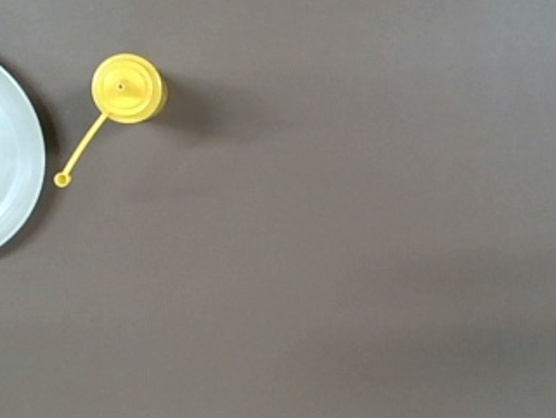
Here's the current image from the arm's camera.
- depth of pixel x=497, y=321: 66.3 cm.
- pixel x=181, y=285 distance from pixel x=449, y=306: 26.1 cm.
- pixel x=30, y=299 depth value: 62.0 cm.
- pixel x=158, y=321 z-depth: 63.4 cm.
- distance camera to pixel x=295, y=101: 61.3 cm.
